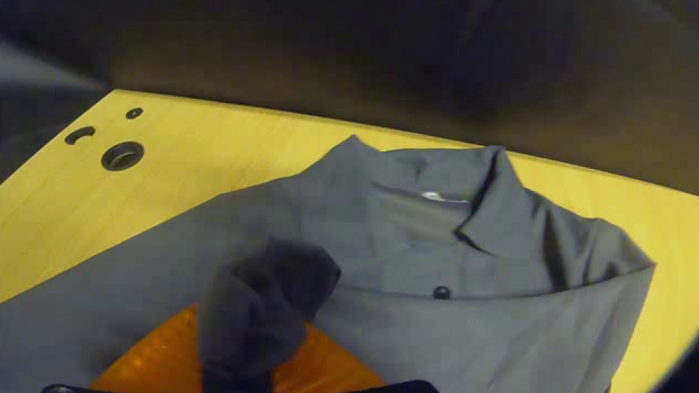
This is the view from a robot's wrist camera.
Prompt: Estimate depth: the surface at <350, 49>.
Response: 28.1 cm

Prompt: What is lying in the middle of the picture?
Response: It is a collared shirt.

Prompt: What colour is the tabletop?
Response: The tabletop is a yellowish light wood colour.

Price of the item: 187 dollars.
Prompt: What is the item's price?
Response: The item's price is 187 dollars.

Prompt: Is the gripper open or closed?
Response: The gripper looks closed, pinching a fold of fabric.

